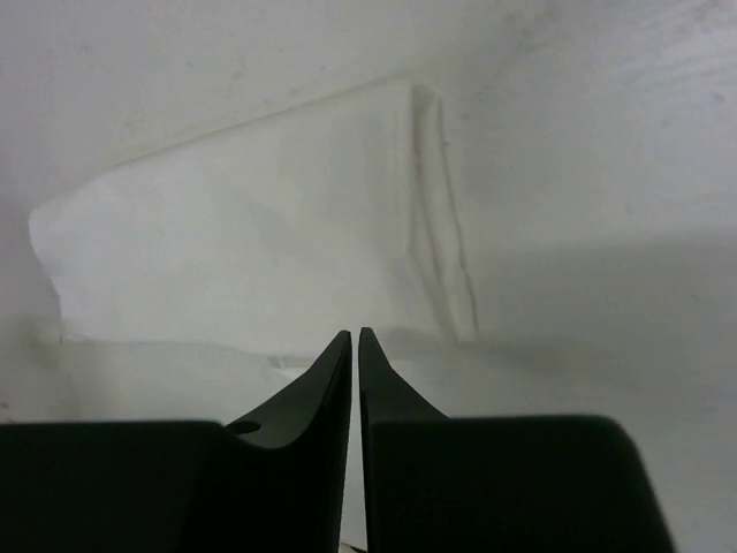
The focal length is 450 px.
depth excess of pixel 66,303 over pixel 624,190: 259mm.
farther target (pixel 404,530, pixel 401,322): Pixel 401,322.
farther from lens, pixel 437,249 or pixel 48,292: Pixel 48,292.
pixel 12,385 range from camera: 538mm.
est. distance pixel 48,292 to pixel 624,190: 473mm.
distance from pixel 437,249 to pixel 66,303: 372mm.
